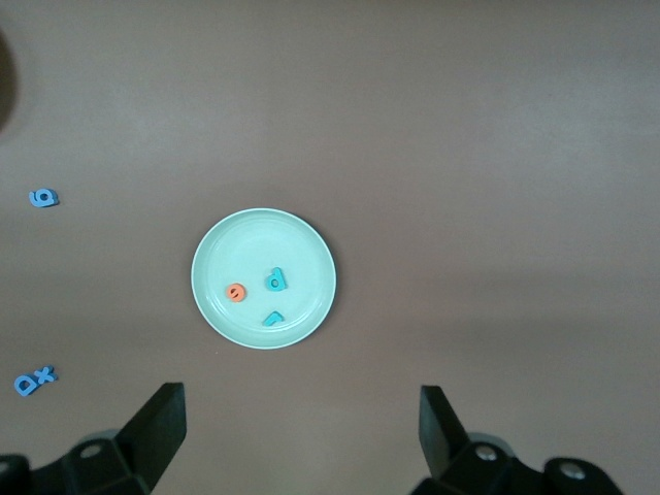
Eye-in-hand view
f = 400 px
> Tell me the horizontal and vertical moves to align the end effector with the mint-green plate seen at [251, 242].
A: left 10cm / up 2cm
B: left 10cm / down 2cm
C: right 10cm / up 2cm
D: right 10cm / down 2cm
A
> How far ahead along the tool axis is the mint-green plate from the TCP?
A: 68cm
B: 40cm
B
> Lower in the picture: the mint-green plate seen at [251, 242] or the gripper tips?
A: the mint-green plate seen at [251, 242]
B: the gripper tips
B
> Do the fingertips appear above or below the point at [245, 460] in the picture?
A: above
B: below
A
